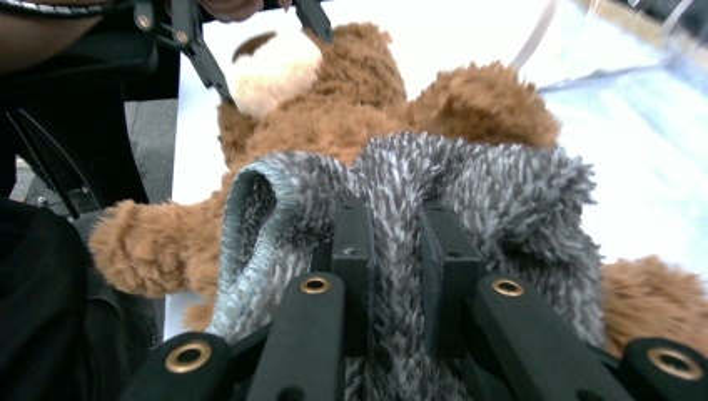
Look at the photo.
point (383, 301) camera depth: 0.085 m.
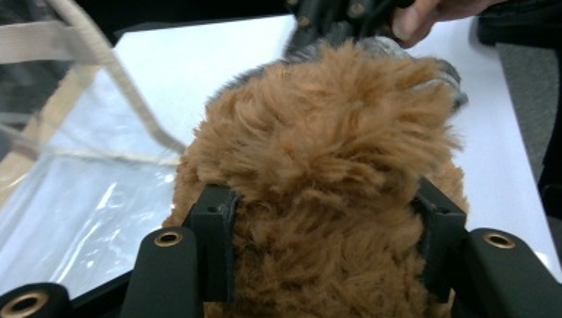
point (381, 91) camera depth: 0.087 m.
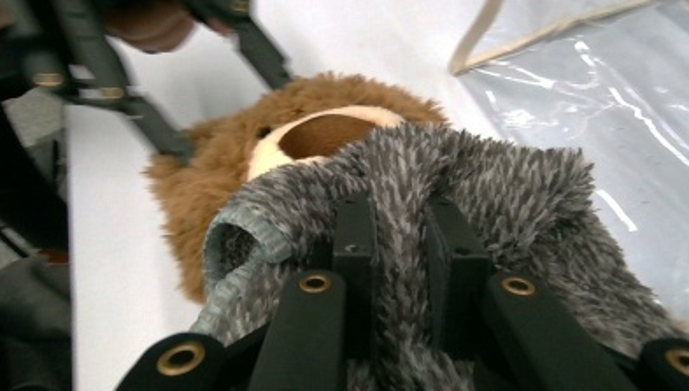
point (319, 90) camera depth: 0.181 m.
